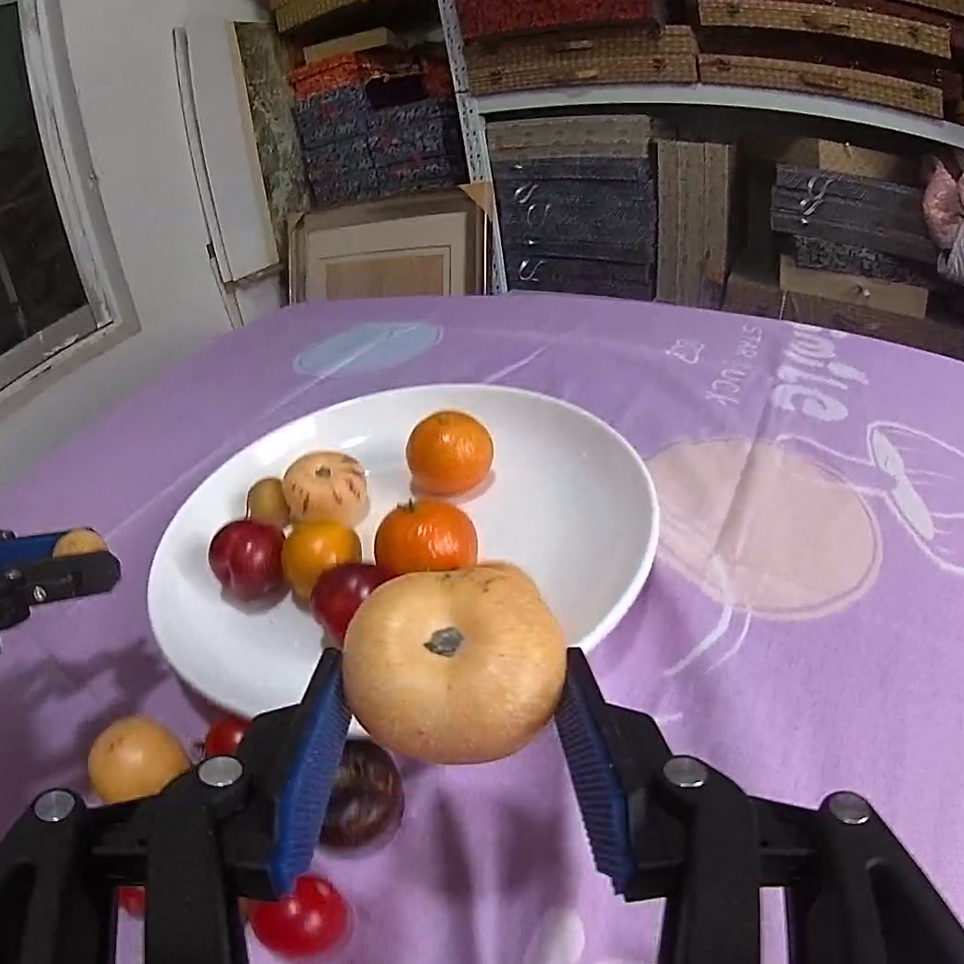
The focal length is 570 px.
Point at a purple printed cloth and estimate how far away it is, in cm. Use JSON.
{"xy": [874, 605], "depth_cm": 22.0}
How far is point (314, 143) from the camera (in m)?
1.422
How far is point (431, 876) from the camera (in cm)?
16.9
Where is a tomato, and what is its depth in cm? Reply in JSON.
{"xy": [245, 550], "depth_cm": 26.0}
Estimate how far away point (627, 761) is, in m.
0.079
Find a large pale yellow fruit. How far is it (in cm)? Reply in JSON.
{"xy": [456, 663], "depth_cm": 11.0}
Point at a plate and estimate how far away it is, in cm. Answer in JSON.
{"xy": [570, 508], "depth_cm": 29.4}
